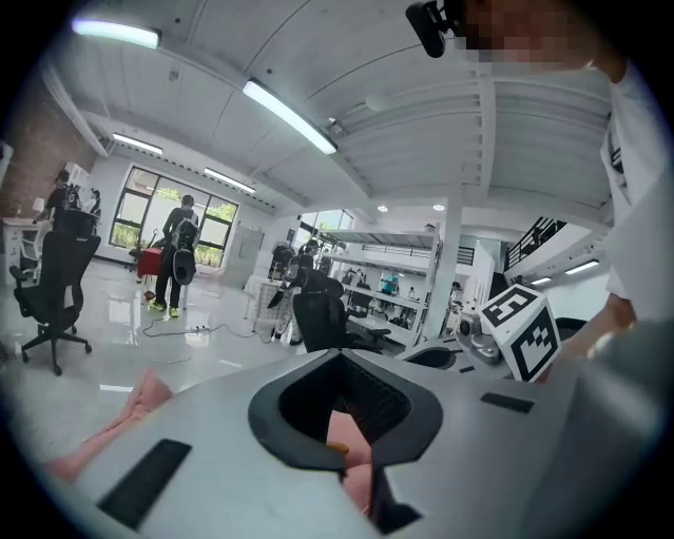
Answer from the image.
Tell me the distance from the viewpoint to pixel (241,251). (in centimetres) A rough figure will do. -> I'd estimate 478 centimetres.
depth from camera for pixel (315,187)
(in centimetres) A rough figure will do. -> Its depth is about 337 centimetres.
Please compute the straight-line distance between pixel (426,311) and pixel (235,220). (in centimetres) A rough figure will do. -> About 570 centimetres.
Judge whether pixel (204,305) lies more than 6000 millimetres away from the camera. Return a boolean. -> false
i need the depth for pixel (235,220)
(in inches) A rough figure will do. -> Somewhere near 182 inches.
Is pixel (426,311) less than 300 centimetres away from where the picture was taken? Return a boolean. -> true
